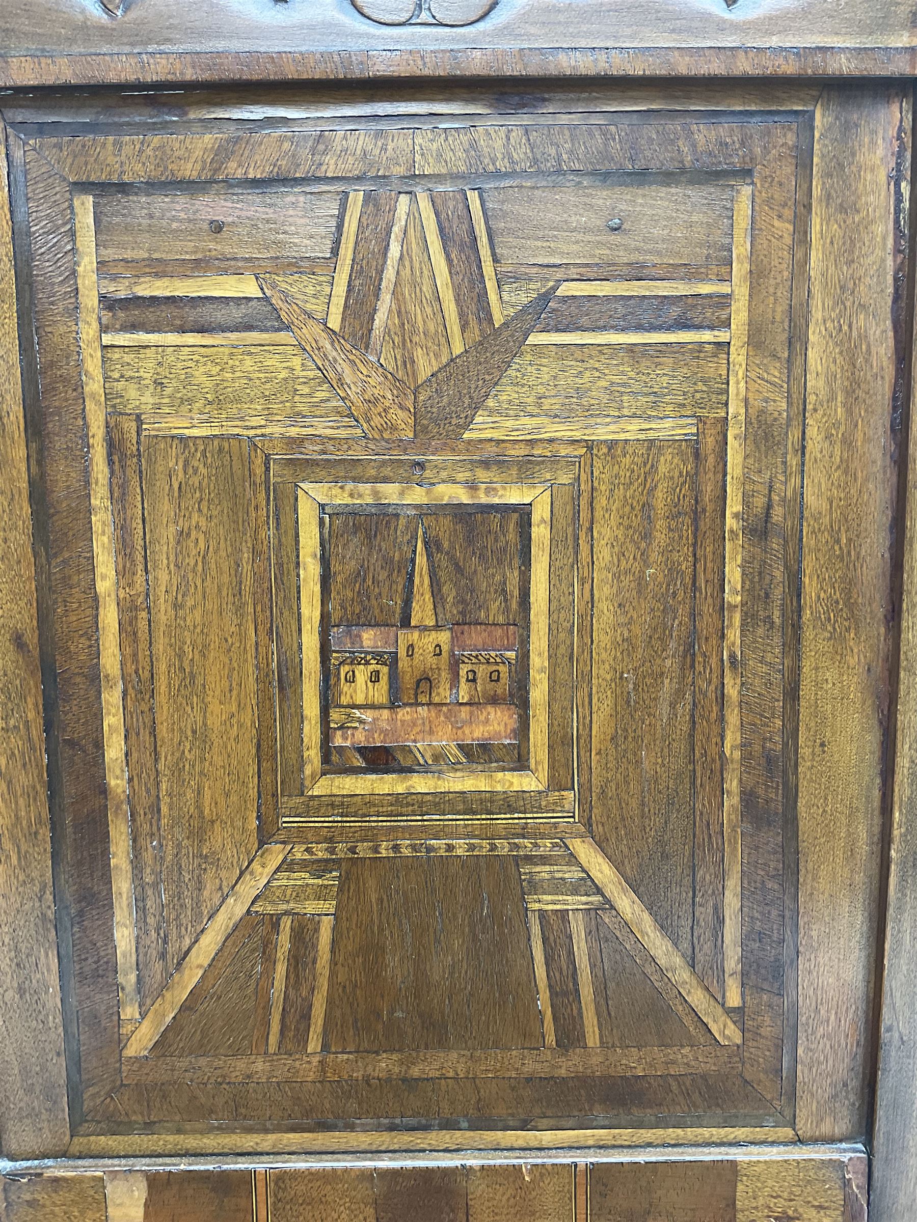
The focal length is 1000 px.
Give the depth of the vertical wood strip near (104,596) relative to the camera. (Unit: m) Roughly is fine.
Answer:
Looking through the camera, the vertical wood strip near (104,596) is about 0.39 m away.
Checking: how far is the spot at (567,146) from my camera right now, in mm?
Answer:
The camera sees the spot at (567,146) at a depth of 373 mm.
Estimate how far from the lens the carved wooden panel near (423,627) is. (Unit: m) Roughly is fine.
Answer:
The depth of the carved wooden panel near (423,627) is 0.40 m.
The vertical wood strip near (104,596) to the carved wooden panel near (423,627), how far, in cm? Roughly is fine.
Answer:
The vertical wood strip near (104,596) and the carved wooden panel near (423,627) are 13 cm apart.
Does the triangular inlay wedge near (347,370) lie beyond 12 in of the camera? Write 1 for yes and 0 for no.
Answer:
1
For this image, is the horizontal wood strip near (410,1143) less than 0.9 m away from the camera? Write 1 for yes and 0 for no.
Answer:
1
